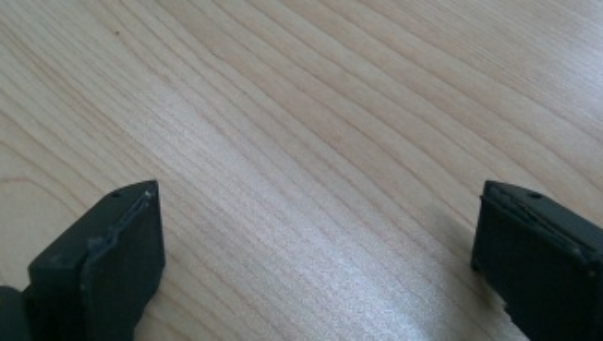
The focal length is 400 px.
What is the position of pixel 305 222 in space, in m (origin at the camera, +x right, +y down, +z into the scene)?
(0.001, 0.014, 0.108)

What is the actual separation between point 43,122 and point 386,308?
115 millimetres

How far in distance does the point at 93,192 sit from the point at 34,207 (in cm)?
1.6

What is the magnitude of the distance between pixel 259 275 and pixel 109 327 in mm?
42

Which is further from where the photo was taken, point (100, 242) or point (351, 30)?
point (351, 30)

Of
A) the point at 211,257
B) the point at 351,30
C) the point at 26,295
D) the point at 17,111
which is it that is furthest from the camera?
the point at 351,30

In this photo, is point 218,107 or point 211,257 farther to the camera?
point 218,107

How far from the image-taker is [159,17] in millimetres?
147

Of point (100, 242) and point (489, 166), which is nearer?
point (100, 242)

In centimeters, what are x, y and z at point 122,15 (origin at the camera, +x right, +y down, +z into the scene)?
(-6.6, -5.8, 14.7)

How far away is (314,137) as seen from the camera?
122 mm

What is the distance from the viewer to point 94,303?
6.0 cm

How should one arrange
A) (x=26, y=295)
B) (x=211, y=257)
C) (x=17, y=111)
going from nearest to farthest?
(x=26, y=295) → (x=211, y=257) → (x=17, y=111)

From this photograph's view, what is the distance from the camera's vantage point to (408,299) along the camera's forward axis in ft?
0.325

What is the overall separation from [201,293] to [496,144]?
0.095 m

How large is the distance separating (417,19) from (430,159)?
0.199 feet

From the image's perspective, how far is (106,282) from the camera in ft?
0.208

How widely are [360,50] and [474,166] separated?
55 millimetres

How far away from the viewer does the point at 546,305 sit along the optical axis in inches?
2.72

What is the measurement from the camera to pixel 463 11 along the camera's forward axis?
153 mm

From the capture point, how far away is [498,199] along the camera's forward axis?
0.081 m

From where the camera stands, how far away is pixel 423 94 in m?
0.132

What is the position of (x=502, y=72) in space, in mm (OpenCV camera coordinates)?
(67, -33, 138)
